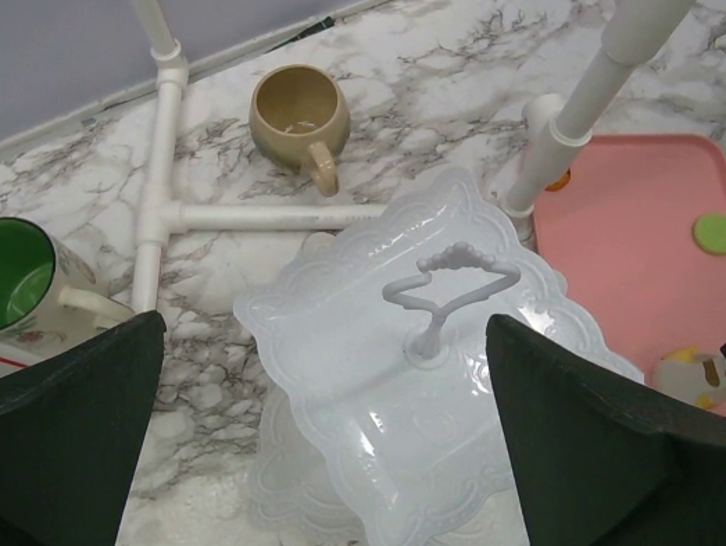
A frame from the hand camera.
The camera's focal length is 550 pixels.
1. Give me the range from the camera to the point at (222, 481).
approx. 0.490 metres
2. In this picture, how far from the camera is the point at (367, 225)?
approx. 0.292 metres
3. Distance, the point at (72, 443) to the point at (367, 225)?
approx. 0.208 metres
4. What's the depth of the point at (628, 461) in this frame?
approx. 0.077 metres
5. Seen from the camera, which is farther off, the point at (431, 95) or the point at (72, 443)?
the point at (431, 95)
6. Guess how far the point at (722, 232) is from the lens.
approx. 0.568 metres
7. need distance the point at (222, 481) to the point at (431, 95)
approx. 0.466 metres
8. Compute the norm of the vector from the point at (722, 232) to the point at (231, 34).
approx. 0.589 metres
